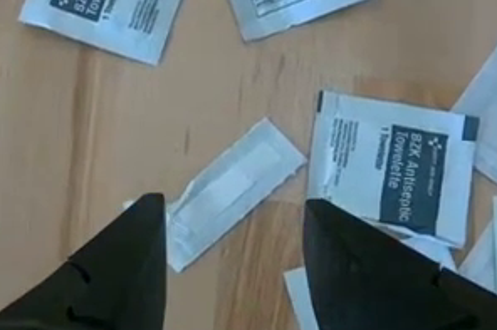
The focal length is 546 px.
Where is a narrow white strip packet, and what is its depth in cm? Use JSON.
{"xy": [235, 191], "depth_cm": 19.3}
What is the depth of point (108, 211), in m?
0.20
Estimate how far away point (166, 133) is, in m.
0.20
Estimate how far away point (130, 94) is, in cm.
20.3
